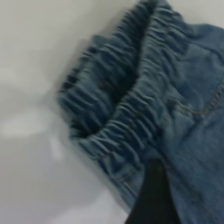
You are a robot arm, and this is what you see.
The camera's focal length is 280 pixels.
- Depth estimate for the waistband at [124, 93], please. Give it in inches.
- That's 9.6 in.
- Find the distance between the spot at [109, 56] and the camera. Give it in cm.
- Depth: 24.0 cm.
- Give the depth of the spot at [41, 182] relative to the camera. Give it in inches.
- Its depth is about 9.0 in.
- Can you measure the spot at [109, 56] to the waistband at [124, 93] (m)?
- The distance is about 0.034 m.
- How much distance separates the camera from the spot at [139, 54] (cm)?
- That's 25.4 cm.
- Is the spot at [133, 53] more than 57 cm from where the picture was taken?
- no
